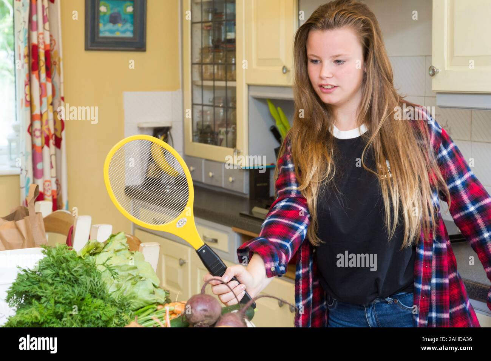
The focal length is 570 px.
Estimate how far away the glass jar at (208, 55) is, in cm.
307.6
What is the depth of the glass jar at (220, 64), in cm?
297.7
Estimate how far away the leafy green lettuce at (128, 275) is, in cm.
107.7
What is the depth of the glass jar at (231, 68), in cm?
288.7
